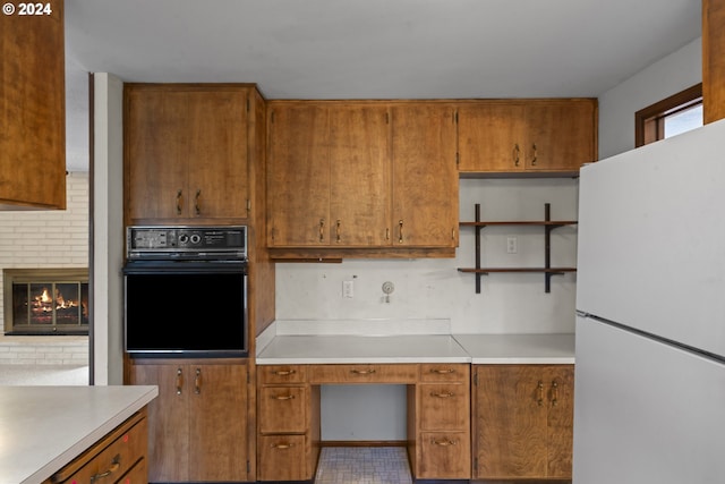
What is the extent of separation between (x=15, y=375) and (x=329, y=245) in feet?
14.0

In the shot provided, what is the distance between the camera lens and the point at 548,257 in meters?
3.02

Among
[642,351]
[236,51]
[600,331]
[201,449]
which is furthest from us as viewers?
[201,449]

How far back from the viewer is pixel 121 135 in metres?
2.44

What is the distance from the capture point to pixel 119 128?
242 centimetres

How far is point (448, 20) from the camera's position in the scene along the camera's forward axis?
1.78m

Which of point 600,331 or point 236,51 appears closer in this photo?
point 600,331

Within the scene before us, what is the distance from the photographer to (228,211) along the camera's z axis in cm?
247

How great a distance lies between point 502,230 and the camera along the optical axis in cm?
306

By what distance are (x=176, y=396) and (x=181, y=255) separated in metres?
0.78

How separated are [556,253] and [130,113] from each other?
9.35 ft

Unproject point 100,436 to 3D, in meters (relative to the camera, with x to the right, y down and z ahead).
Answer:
(-0.78, 0.58, 1.29)

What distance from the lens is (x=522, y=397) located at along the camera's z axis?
2.45 metres

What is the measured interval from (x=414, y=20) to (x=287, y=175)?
1274 millimetres

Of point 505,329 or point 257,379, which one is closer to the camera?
point 257,379

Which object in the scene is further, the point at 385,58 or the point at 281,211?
the point at 281,211

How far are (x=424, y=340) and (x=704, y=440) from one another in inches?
77.8

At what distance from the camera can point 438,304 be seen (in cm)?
308

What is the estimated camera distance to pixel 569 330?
10.1ft

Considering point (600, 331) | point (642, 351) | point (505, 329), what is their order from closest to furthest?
point (642, 351), point (600, 331), point (505, 329)

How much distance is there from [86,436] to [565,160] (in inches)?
109

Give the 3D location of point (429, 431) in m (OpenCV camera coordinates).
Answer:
(0.38, 1.08, 2.47)

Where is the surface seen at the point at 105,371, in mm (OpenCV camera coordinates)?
(-1363, 686, 2311)
